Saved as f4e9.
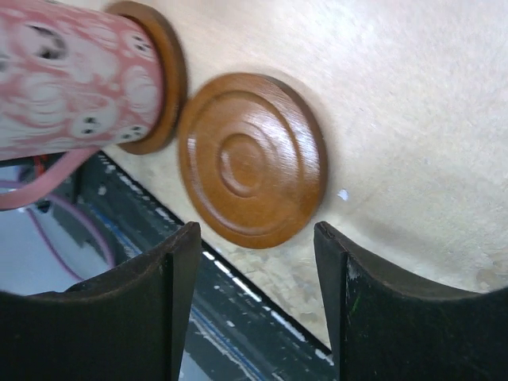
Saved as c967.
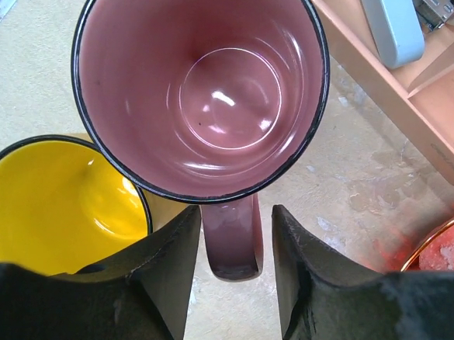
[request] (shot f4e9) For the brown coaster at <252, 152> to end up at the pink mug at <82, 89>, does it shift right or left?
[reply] left
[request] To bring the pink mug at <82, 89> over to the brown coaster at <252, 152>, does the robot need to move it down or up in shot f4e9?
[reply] down
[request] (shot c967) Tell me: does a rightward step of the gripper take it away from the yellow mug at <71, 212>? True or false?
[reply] true
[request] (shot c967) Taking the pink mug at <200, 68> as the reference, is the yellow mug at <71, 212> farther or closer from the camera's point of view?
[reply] farther
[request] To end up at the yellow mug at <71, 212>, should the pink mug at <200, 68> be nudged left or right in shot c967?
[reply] left
